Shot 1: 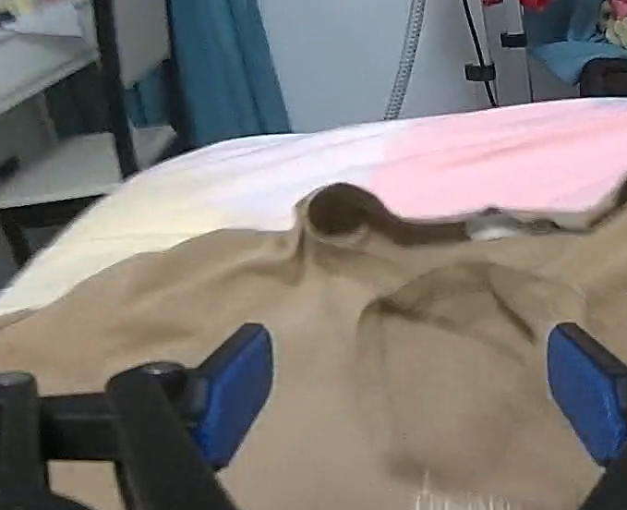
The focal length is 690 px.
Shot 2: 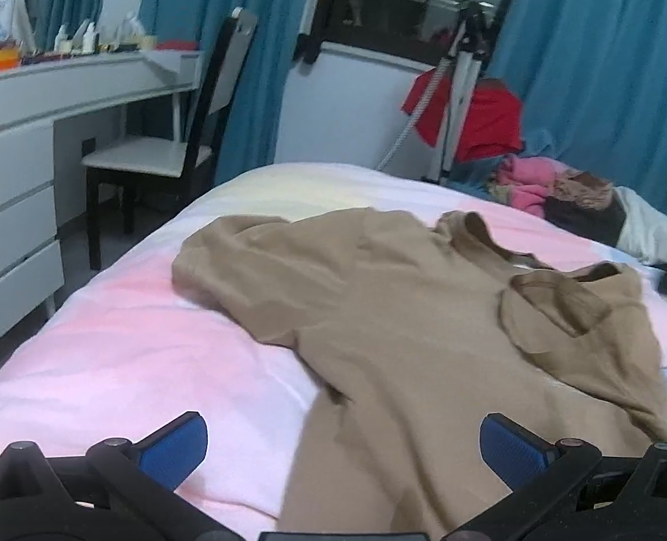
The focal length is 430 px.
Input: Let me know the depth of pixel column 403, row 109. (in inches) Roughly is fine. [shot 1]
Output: 67 in
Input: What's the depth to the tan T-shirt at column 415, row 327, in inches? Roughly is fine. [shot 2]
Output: 13 in
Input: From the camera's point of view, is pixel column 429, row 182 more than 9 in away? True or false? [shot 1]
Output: true
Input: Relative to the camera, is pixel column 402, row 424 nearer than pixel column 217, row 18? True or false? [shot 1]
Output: true
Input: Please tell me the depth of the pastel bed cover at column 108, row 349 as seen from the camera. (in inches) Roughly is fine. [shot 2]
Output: 10 in
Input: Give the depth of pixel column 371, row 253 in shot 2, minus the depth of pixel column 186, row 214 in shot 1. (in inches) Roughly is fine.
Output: -5 in
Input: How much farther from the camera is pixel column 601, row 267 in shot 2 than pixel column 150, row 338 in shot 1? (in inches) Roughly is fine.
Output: 3 in
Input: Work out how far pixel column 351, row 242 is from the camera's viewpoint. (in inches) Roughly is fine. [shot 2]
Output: 16 in
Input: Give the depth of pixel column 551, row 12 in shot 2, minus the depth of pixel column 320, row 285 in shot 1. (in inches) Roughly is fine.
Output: 34 in
